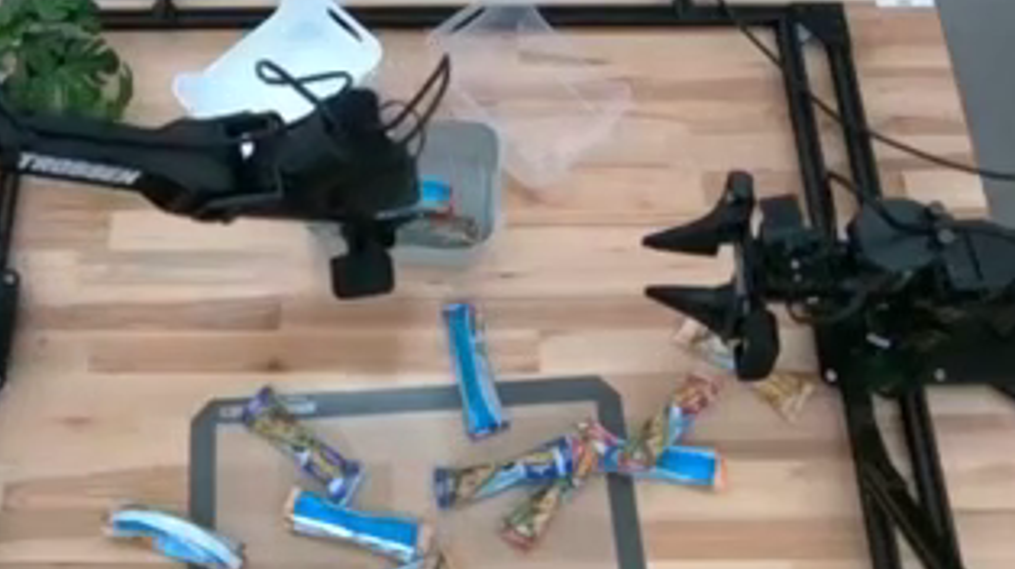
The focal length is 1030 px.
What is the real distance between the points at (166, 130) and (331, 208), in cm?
16.4
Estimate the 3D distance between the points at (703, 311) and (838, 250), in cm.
12.2
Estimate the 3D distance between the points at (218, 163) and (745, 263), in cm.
45.4
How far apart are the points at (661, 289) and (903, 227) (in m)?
0.19
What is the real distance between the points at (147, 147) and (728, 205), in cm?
49.9
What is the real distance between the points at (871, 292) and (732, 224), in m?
0.12
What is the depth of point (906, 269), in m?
0.78
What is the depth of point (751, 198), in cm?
89.9
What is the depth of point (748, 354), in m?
0.82
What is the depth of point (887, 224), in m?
0.79
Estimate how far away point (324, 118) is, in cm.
79.7
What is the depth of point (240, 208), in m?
0.81
